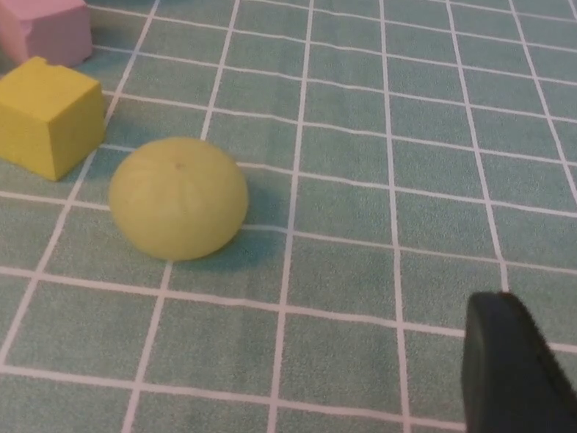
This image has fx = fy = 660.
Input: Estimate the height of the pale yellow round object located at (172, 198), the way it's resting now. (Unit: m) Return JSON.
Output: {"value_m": 0.037}
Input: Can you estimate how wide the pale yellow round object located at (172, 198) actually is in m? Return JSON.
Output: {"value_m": 0.055}
